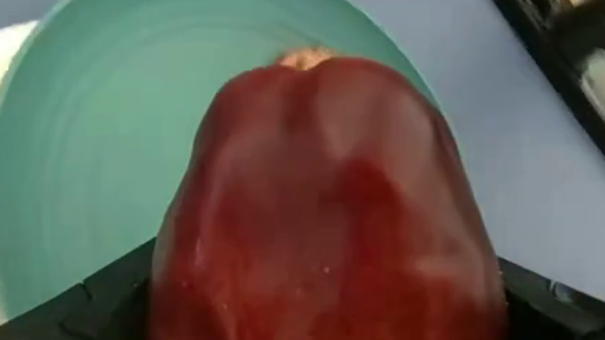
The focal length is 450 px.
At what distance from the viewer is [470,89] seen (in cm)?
37.5

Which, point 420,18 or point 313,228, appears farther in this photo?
point 420,18

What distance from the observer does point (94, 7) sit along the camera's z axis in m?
0.180

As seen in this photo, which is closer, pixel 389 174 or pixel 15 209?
pixel 389 174

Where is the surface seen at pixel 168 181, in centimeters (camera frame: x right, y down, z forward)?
(-6.4, 0.6, 20.5)

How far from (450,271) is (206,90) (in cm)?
17.7

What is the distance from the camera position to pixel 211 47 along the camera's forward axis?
0.225 m

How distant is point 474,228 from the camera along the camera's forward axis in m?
0.078

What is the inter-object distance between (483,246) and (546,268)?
33.6 cm

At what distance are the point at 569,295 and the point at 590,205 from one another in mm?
419

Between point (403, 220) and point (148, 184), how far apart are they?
6.08 inches

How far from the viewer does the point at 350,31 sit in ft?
0.860

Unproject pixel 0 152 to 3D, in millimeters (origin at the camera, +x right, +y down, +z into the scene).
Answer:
(-109, -6, 148)

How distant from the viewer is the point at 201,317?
0.066m

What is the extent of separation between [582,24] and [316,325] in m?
0.467

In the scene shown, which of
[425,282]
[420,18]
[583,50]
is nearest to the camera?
[425,282]

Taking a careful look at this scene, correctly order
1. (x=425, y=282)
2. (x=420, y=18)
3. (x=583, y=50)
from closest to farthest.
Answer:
1. (x=425, y=282)
2. (x=420, y=18)
3. (x=583, y=50)

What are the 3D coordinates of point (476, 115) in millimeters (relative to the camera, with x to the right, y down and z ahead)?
(139, -44, 370)

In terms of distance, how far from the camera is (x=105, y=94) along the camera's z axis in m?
0.190

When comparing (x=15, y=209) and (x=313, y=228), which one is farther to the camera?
(x=15, y=209)

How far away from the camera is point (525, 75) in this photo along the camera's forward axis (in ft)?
1.408

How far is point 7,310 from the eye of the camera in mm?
135

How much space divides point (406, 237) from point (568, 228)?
0.392 meters
